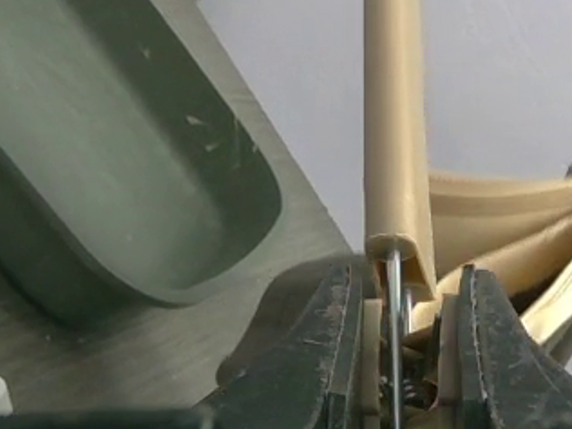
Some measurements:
[request] Can you tell how far the waistband at pixel (536, 228) is from the camera? Roughly is fine.
[reply] 0.21 meters
[request] Can you tell how far the clip at pixel (406, 355) is from the camera? Roughly is fine.
[reply] 0.13 meters
[request] Can you tell how far the bar at pixel (391, 29) is from the camera? Roughly is fine.
[reply] 0.17 meters
[request] Can you tell how far point (55, 47) is from the camera? Roughly is fine.
[reply] 0.59 meters
